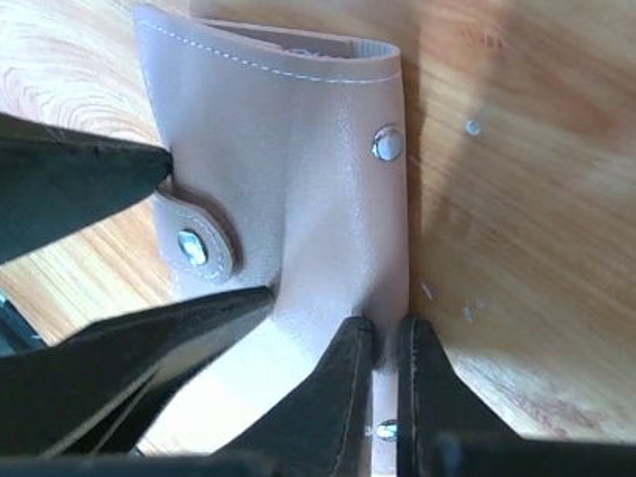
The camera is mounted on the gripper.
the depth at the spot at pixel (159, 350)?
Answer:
It's 5 inches away.
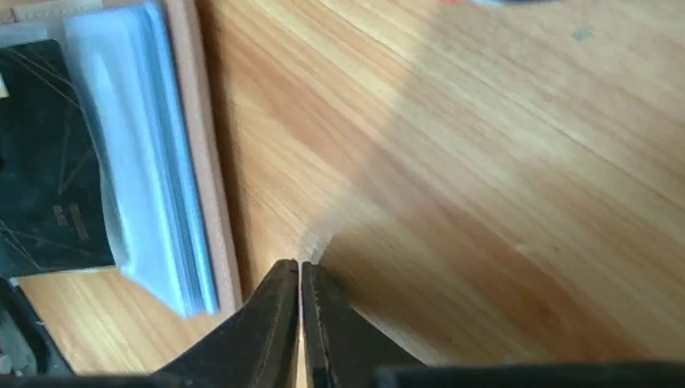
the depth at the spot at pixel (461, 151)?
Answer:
It's 4 inches away.
